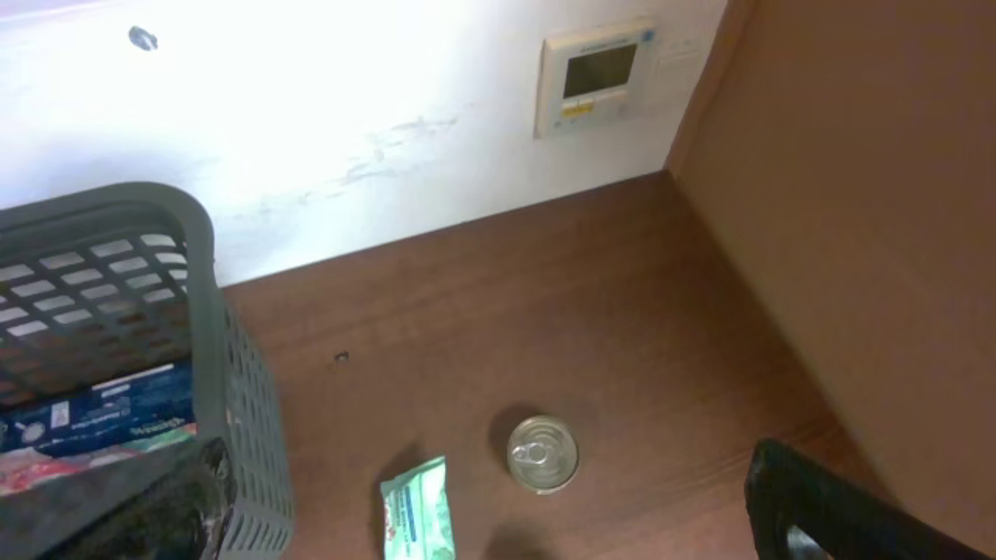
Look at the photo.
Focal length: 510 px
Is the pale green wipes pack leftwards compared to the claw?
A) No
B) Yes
B
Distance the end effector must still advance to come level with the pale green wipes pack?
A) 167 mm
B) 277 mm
B
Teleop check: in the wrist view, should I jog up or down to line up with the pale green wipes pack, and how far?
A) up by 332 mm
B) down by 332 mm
B
